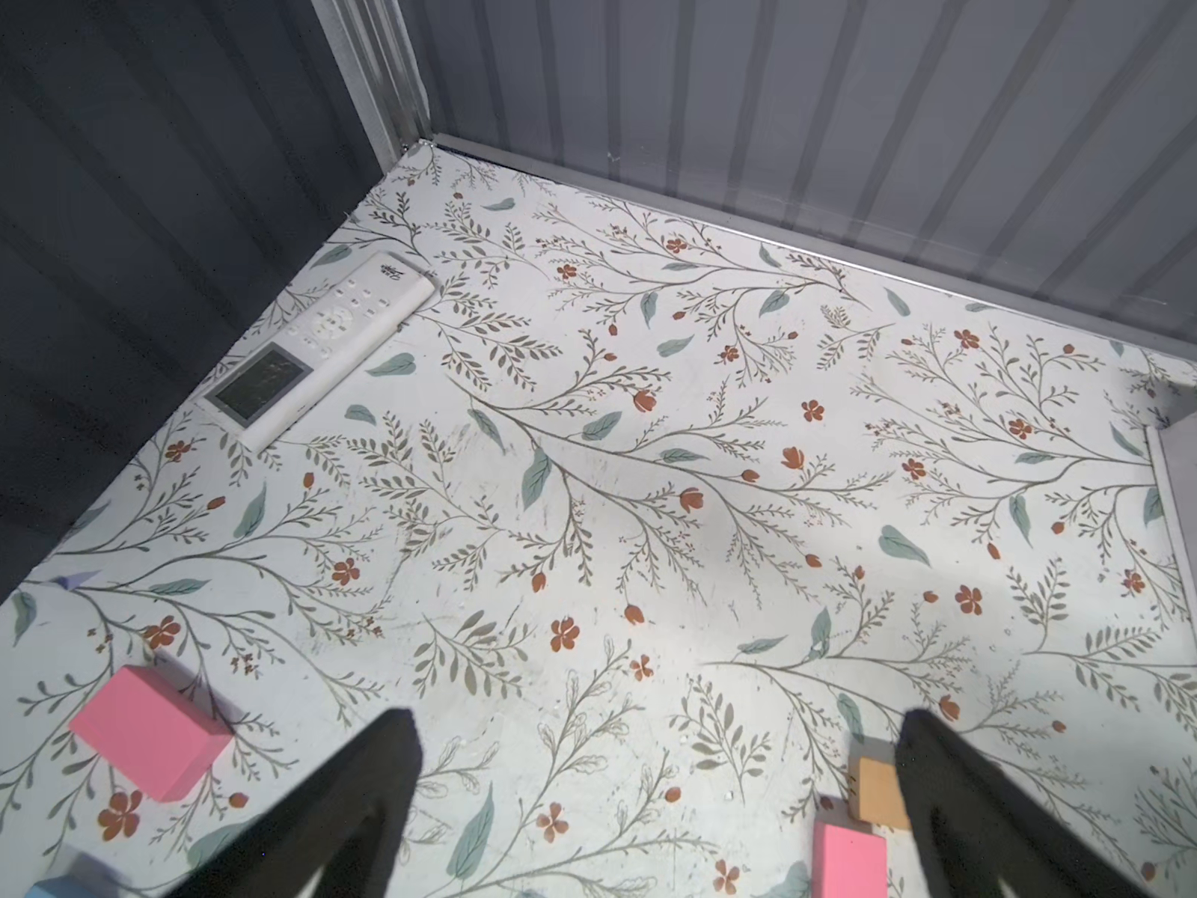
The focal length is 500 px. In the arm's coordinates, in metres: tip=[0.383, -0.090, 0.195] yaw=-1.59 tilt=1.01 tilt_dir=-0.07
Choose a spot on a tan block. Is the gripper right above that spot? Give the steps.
Tan block: pixel (877, 802)
Going straight down, the gripper lands at: (622, 755)
Error right in the picture ≈ 0.117 m
Error up in the picture ≈ -0.019 m
Picture right, in the arm's axes = (cos(yaw), sin(yaw)) = (cos(-1.59), sin(-1.59)) = (-0.019, -1.000)
Picture up, in the arm's axes = (-sin(yaw), cos(yaw)) = (1.000, -0.019)
Move = error right × picture right + error up × picture up = 0.117 × (-0.019, -1.000) + (-0.019) × (1.000, -0.019) = (-0.021, -0.117) m
New position = tip + move = (0.383, -0.090) + (-0.021, -0.117) = (0.362, -0.207) m
Length of the move = √((-0.021)² + (-0.117)²) = 0.119 m
Lined up (within 0.02 m)? 0.119 ≥ 0.02, so no
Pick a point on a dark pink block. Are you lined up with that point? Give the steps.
Dark pink block: pixel (139, 721)
Going straight down, the gripper lands at: (622, 755)
Error right in the picture ≈ -0.224 m
Error up in the picture ≈ 0.012 m
Picture right, in the arm's axes = (cos(yaw), sin(yaw)) = (cos(-1.59), sin(-1.59)) = (-0.019, -1.000)
Picture up, in the arm's axes = (-sin(yaw), cos(yaw)) = (1.000, -0.019)
Move = error right × picture right + error up × picture up = -0.224 × (-0.019, -1.000) + 0.012 × (1.000, -0.019) = (0.016, 0.224) m
New position = tip + move = (0.383, -0.090) + (0.016, 0.224) = (0.399, 0.134) m
Length of the move = √(0.016² + 0.224²) = 0.225 m
Lined up (within 0.02 m)? 0.225 ≥ 0.02, so no
